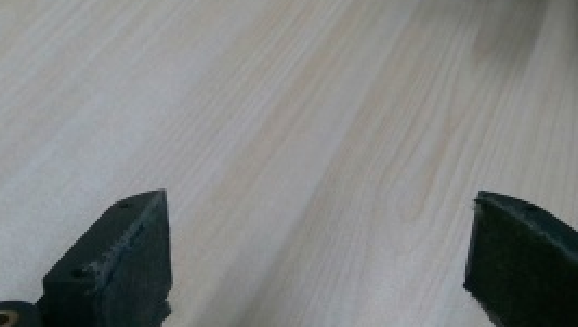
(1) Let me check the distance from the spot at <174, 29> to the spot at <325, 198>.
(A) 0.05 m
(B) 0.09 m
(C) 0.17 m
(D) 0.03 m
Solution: (B)
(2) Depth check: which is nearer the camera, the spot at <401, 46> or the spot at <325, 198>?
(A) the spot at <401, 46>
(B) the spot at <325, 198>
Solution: (B)
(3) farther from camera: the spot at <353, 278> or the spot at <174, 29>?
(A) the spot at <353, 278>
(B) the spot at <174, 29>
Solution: (B)
